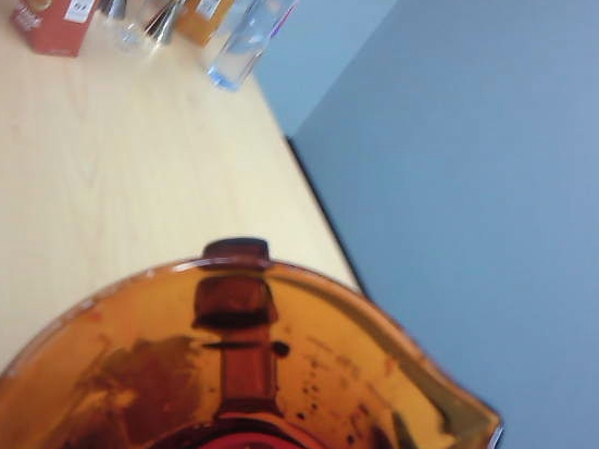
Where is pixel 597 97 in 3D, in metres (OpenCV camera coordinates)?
(0.934, -0.399, 1.572)

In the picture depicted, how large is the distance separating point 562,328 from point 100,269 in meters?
1.378

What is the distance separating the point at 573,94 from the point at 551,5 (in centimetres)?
38.5

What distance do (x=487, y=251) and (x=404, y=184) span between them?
1.597ft

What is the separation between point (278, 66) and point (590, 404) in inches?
73.65

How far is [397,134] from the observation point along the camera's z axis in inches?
84.72

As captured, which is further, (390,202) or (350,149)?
(350,149)

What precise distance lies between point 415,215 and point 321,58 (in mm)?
1003

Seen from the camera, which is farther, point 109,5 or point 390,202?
point 390,202

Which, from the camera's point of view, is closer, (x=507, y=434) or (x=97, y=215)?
(x=97, y=215)

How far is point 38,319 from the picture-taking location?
39.0cm

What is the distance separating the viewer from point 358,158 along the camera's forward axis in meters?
2.296

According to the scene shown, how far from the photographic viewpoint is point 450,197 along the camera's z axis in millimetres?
1849

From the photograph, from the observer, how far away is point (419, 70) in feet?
7.130

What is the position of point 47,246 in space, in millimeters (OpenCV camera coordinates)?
(-224, 19, 440)

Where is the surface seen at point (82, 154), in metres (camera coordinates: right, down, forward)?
(-0.240, -0.077, 0.545)

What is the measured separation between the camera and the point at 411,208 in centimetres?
197.2

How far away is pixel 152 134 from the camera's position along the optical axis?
25.69 inches

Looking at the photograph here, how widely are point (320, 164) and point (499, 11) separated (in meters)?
1.013

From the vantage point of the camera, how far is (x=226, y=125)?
2.610 ft

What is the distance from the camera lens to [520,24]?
1.862 meters

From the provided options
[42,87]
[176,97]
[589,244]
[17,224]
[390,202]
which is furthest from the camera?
[390,202]

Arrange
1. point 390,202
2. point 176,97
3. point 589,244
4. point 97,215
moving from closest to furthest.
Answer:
1. point 97,215
2. point 176,97
3. point 589,244
4. point 390,202
